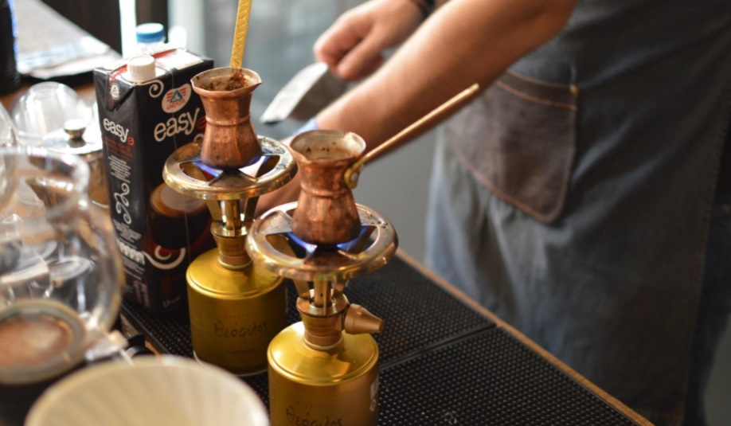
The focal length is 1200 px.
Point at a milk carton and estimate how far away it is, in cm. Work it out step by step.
Position in the image: (137, 173)
Edges: (146, 58), (161, 316)
Apparent span = √((161 − 146)² + (316 − 58)²) = 258 px
Real span ≈ 23.4 cm
Depth = focal length × real span / apparent span = 1200 × 23.4 / 258 = 108.8 cm
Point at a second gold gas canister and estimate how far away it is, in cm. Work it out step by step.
Position in the image: (233, 313)
Edges: (214, 249), (252, 373)
Apparent span = √((252 − 214)² + (373 − 249)²) = 130 px
Real span ≈ 11.2 cm
Depth = focal length × real span / apparent span = 1200 × 11.2 / 130 = 103.4 cm
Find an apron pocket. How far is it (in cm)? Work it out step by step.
Position in the image: (520, 142)
Edges: (498, 79), (547, 222)
Apparent span = √((547 − 498)² + (222 − 79)²) = 151 px
Real span ≈ 20.6 cm
Depth = focal length × real span / apparent span = 1200 × 20.6 / 151 = 163.7 cm
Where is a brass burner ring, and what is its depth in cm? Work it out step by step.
Position in the image: (321, 256)
Edges: (246, 245), (394, 248)
Apparent span = √((394 − 246)² + (248 − 245)²) = 148 px
Real span ≈ 11.2 cm
Depth = focal length × real span / apparent span = 1200 × 11.2 / 148 = 90.8 cm
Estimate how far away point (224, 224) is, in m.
1.029
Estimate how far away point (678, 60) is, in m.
1.449
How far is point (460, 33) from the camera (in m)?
1.277
